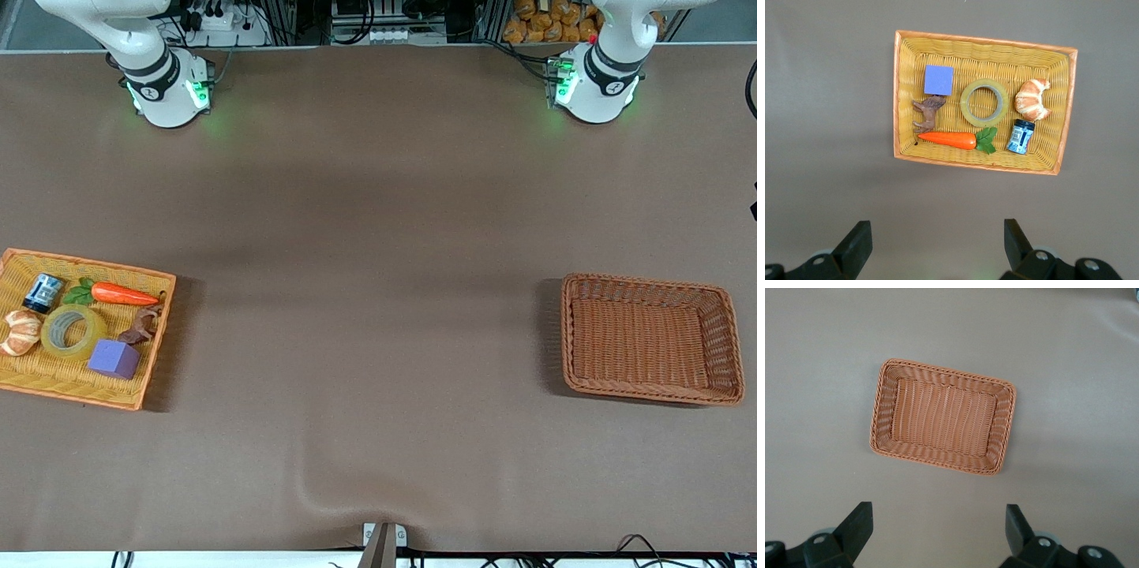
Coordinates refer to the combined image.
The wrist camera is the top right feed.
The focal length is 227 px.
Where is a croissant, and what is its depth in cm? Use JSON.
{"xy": [1031, 97], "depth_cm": 51.5}
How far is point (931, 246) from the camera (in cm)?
63.6
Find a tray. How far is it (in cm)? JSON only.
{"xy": [898, 93], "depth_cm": 50.1}
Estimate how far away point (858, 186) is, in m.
0.609
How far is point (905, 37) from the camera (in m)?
0.475
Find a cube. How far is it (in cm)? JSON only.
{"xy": [940, 79], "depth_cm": 49.1}
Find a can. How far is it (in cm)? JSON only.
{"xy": [1021, 136], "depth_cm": 53.3}
